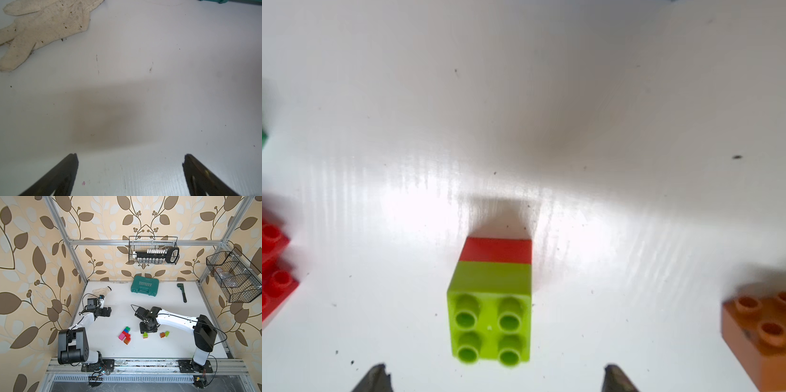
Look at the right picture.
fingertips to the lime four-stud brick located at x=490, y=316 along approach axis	2.9 cm
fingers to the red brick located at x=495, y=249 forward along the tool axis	5.8 cm
